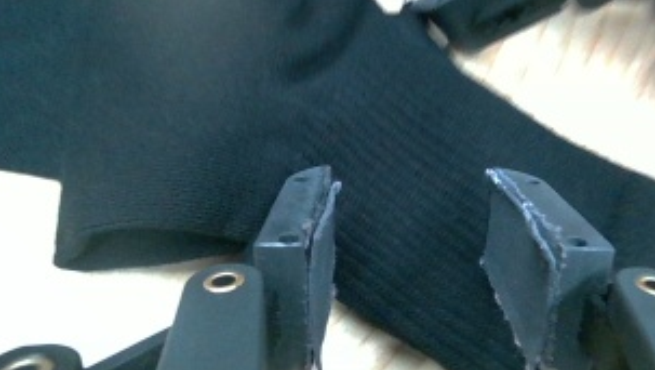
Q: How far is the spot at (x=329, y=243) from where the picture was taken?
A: 9.1 cm
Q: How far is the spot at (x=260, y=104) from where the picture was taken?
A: 10.9 cm
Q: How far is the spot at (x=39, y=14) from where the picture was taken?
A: 15.0 cm
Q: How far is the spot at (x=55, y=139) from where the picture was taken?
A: 12.9 cm
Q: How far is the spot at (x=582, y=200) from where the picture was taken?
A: 11.6 cm
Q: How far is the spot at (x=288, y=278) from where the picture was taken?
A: 7.2 cm
